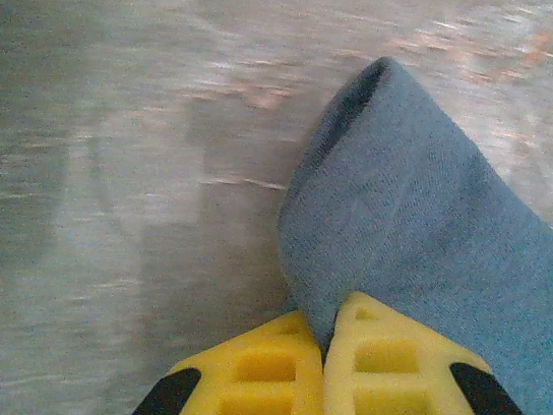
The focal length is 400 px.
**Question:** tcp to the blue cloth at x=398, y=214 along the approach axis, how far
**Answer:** 0.9 cm

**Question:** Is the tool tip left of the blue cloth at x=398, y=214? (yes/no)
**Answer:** yes

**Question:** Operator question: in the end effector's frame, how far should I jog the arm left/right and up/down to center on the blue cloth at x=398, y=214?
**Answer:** right by 1.7 cm, then up by 2.4 cm

